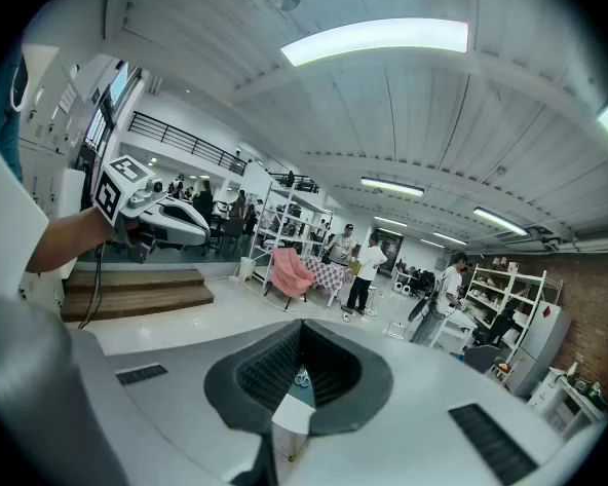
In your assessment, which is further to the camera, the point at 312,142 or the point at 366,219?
the point at 366,219

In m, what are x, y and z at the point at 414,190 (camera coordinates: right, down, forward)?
(2.337, -1.114, 2.841)

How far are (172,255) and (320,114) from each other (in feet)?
12.309

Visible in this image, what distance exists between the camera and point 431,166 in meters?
2.440

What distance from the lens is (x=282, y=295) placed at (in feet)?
10.791

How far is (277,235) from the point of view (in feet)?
10.816

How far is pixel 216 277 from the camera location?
299.6cm

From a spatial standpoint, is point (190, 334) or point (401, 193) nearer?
point (190, 334)

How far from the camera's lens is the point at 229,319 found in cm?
199.3

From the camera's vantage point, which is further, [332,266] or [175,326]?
[332,266]

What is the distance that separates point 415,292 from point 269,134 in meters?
8.613

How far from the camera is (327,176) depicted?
5094 millimetres

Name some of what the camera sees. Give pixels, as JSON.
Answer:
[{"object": "scissors", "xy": [302, 378]}]

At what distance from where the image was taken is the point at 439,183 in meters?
2.482

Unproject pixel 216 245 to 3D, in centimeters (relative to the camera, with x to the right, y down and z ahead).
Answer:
(-234.7, 5.1, 384.7)

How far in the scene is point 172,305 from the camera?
63.14 inches

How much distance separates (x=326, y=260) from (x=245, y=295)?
6.185 ft

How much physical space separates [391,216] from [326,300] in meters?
4.984
